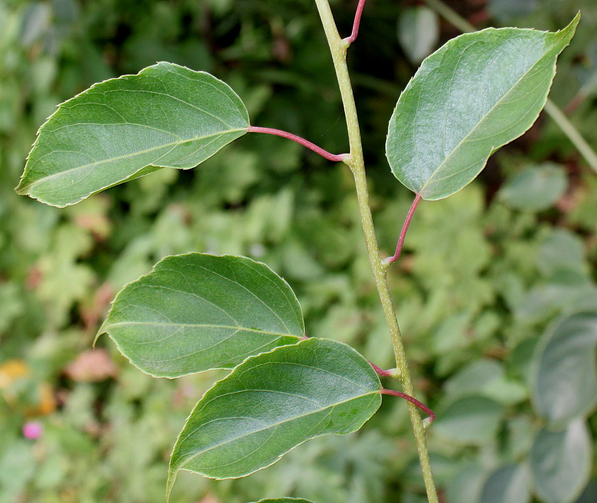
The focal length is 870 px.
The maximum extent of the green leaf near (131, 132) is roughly 7.7 cm.
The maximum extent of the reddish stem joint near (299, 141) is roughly 3.5 cm.
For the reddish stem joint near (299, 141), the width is 0.2 cm.
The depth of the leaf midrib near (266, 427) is 28.6 cm.
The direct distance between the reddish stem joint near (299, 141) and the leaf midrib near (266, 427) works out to 9.8 cm.
